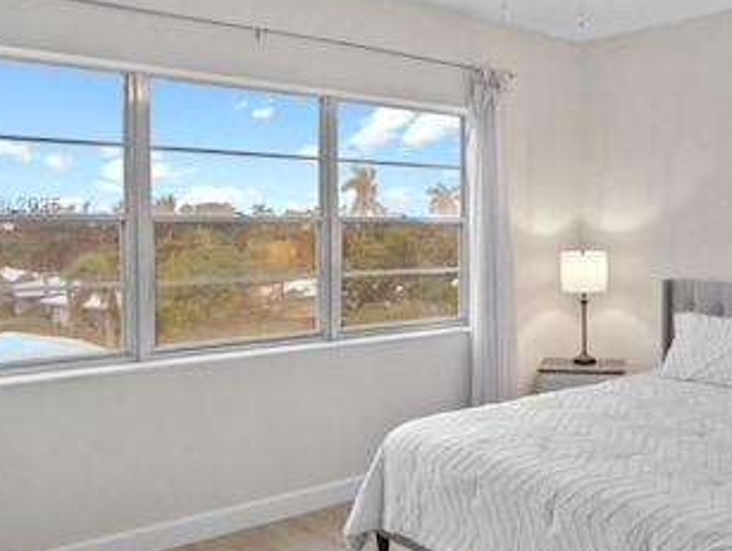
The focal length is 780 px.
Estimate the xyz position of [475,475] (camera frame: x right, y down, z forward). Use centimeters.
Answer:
(40, 70, 281)

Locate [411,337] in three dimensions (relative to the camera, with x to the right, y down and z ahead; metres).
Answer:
(0.28, 0.34, 4.48)

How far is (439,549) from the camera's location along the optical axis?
2971 mm

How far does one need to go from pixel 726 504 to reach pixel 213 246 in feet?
8.65

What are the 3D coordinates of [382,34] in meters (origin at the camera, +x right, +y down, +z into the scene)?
(0.10, -1.32, 4.25)

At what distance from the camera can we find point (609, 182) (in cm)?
498

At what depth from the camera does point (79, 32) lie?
11.4 feet

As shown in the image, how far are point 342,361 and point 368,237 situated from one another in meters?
0.70

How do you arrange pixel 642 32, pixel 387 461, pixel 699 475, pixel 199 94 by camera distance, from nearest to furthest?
pixel 699 475 < pixel 387 461 < pixel 199 94 < pixel 642 32

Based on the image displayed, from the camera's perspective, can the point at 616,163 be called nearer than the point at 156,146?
No

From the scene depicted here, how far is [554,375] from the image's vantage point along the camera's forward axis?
15.1ft

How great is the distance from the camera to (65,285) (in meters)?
3.66

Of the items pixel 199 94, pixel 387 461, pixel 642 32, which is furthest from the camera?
pixel 642 32

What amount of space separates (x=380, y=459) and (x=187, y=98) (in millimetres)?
1888

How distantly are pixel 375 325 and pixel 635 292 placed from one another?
67.8 inches

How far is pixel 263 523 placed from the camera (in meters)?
4.04

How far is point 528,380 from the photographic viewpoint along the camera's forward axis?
5056mm

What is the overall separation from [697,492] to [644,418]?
0.92m

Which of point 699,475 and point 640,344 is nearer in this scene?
point 699,475

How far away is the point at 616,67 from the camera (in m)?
4.88

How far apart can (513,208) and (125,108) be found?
2.33 meters

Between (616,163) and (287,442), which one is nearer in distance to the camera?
(287,442)

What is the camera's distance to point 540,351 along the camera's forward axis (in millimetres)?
5083
